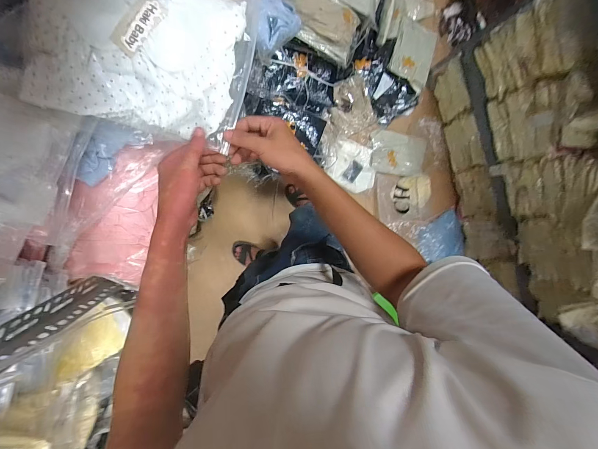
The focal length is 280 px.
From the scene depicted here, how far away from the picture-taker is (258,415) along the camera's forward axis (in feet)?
0.761

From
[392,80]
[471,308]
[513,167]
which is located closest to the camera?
[471,308]

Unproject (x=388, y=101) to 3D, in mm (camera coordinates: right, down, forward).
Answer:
(418, -571, 1317)

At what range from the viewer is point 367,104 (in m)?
1.322

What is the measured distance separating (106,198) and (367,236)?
0.461m

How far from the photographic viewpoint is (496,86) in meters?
1.008

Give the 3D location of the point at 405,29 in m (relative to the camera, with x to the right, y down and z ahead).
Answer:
(0.462, -0.848, 1.230)

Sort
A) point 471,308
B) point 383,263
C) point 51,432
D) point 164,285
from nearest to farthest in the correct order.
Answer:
point 471,308 → point 164,285 → point 383,263 → point 51,432

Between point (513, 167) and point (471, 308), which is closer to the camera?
point (471, 308)

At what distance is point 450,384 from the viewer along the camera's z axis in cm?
19.3

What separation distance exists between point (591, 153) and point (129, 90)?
1.119m

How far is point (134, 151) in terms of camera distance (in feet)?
1.724

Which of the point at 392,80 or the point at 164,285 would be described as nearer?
the point at 164,285

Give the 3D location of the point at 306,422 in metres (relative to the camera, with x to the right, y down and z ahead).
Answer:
(0.006, 0.146, 0.209)

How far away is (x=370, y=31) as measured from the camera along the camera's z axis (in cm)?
119.2

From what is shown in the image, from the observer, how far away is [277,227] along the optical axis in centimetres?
140.2

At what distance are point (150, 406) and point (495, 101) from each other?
131.1 cm

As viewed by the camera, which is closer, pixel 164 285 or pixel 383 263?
pixel 164 285

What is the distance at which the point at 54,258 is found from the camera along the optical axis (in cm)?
50.8

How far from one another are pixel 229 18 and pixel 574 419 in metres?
0.556

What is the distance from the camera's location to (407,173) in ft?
4.548

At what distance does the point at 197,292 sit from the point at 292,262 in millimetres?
992

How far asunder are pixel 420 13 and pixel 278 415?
5.468ft
